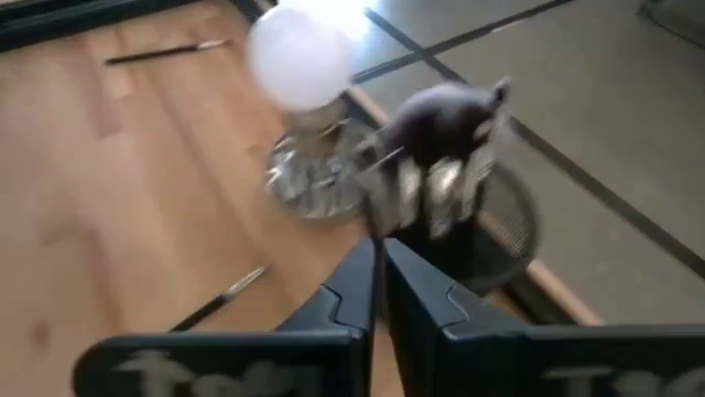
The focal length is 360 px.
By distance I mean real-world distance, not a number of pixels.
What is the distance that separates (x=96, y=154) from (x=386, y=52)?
68.95 inches

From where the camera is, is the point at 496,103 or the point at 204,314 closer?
the point at 496,103

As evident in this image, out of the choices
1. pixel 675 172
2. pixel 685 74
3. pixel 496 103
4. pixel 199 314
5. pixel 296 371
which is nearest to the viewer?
pixel 296 371

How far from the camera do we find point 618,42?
2012mm

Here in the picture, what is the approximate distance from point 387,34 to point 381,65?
28.1 cm

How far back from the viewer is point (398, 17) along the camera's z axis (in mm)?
2071

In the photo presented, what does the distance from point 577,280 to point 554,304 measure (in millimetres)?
1146

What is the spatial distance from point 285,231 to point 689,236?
163.6 centimetres

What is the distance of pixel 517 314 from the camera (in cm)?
25.0

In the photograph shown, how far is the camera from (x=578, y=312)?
0.238 metres

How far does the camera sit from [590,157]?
58.94 inches

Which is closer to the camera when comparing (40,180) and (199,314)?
(199,314)

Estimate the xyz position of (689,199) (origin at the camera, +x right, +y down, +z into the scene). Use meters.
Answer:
(1.326, 0.013, 1.389)

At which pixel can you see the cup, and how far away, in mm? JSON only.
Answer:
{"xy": [474, 221], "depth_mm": 195}

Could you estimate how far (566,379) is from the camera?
0.036 meters

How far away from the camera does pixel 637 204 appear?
1.366 m

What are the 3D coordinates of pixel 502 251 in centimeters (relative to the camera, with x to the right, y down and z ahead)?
(7.6, 2.8, 17.9)

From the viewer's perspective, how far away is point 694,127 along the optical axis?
5.339 feet
